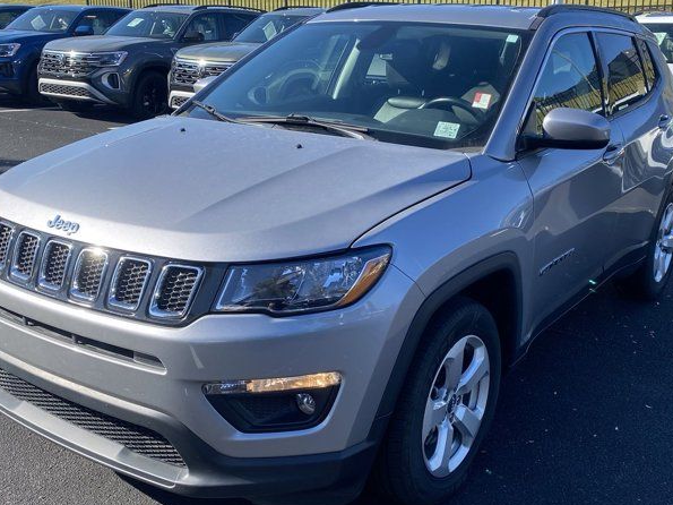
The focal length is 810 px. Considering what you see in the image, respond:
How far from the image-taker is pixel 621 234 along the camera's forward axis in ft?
14.7

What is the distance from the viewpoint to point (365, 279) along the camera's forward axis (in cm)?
250

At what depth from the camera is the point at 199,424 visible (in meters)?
2.40

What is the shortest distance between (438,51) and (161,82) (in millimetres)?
9842

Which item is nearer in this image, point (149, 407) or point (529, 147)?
point (149, 407)

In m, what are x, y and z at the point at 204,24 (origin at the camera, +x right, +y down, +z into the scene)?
(-2.24, -3.86, 13.74)

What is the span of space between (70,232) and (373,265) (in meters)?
0.98

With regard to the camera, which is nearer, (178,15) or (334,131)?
(334,131)

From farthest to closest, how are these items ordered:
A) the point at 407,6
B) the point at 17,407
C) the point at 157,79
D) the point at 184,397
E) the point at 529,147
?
the point at 157,79, the point at 407,6, the point at 529,147, the point at 17,407, the point at 184,397

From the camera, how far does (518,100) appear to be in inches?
137

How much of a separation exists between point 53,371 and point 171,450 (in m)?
0.48

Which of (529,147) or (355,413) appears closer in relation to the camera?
(355,413)

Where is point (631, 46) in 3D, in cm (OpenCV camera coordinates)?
(178, -124, 489)

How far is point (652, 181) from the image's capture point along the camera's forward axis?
479 cm

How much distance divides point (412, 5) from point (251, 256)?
2367 millimetres

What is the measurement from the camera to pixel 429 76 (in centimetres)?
375

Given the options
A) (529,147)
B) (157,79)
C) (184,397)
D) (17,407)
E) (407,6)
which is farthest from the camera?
(157,79)

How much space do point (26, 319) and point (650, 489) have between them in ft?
8.09

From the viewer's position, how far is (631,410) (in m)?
3.91

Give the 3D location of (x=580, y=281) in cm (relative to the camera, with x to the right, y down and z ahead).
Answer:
(122, 14, 405)

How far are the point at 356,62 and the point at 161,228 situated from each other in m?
1.86

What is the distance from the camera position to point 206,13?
13.8 m

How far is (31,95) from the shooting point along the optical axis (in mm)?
14254
